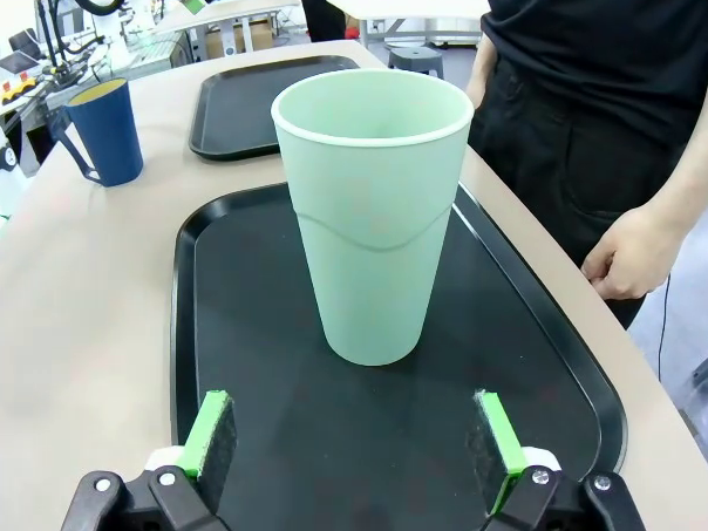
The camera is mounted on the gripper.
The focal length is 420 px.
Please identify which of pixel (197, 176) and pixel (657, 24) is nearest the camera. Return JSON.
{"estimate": "pixel (657, 24)"}

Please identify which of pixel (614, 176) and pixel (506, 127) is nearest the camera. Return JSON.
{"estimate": "pixel (614, 176)"}

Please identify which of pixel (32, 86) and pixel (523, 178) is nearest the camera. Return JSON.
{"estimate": "pixel (523, 178)"}

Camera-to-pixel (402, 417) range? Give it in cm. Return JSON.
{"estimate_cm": 24.0}

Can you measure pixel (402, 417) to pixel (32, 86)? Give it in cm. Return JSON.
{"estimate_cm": 212.3}

